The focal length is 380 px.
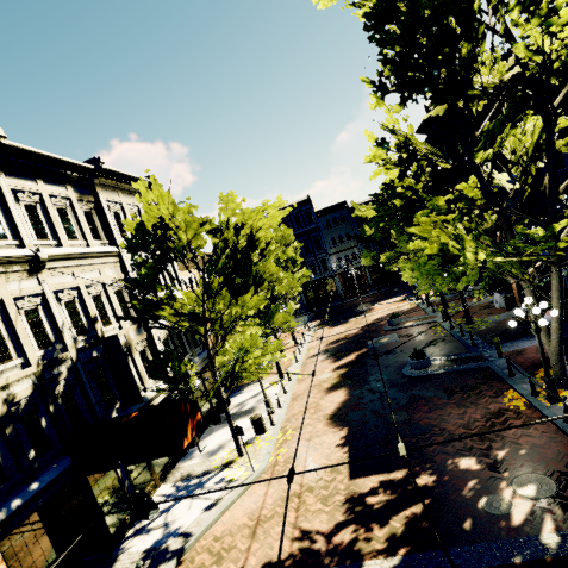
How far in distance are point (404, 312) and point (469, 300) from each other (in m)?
5.38

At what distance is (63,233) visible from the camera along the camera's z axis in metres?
15.1

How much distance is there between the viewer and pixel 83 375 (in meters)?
13.5

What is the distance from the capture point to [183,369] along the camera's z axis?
46.2ft

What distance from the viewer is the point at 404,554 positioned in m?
8.63

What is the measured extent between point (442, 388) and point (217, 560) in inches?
441

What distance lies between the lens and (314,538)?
1001 cm

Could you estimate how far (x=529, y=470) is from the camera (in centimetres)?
1005

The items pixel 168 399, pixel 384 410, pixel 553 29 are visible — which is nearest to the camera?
pixel 553 29

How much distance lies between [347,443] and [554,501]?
698 cm

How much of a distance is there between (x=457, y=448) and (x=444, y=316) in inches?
555

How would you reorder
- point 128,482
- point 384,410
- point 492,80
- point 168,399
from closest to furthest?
point 492,80, point 128,482, point 384,410, point 168,399

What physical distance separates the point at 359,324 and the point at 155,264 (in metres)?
22.9

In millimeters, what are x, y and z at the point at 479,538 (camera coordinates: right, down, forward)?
(4503, 5894, 8431)

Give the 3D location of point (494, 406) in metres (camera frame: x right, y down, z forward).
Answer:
(7.69, 4.52, 13.71)

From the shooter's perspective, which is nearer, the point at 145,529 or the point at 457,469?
the point at 457,469

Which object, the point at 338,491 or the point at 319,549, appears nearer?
the point at 319,549

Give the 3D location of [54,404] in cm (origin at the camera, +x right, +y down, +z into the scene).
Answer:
(-737, 389, 1187)

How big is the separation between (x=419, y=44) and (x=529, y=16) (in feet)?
8.01

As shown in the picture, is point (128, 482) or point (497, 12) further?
point (128, 482)

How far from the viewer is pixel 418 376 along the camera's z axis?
1826cm

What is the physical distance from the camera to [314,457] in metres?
14.1

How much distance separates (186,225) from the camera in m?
14.0
